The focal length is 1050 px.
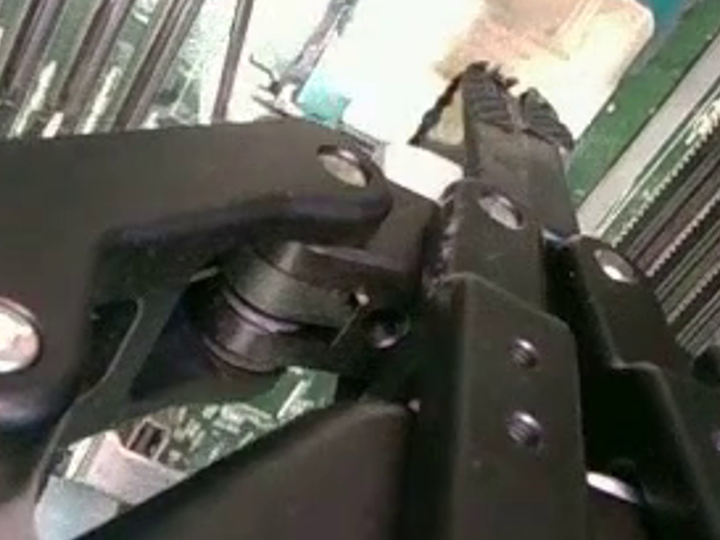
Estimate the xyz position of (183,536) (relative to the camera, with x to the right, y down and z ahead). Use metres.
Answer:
(-0.011, 0.017, 0.068)

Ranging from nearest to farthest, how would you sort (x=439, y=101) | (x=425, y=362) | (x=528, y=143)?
(x=425, y=362)
(x=528, y=143)
(x=439, y=101)

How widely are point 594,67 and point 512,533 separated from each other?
0.111 meters

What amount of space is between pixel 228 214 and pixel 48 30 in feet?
0.316

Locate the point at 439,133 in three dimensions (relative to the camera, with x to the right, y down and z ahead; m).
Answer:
(0.012, -0.021, 0.155)

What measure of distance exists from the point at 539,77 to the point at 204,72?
5.8cm

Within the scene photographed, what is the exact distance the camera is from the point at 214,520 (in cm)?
7.0

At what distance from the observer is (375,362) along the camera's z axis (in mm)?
116

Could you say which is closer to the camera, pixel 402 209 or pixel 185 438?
pixel 402 209

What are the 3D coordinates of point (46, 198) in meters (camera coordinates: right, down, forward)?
(-0.025, -0.006, 0.086)

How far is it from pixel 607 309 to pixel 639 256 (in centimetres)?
8.2

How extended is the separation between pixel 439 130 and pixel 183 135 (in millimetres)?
60

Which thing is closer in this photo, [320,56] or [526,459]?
[526,459]

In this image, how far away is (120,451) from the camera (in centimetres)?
23.1

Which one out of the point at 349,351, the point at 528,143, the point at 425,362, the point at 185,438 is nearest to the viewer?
the point at 425,362

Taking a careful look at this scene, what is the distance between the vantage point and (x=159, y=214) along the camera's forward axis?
0.300 ft

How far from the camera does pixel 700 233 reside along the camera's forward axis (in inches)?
7.49

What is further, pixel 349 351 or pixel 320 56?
pixel 320 56

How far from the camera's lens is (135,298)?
96 mm

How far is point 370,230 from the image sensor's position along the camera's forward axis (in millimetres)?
112

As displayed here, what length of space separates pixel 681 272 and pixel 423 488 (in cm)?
13.3

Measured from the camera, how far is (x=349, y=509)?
0.248 feet

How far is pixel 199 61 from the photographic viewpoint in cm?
18.0
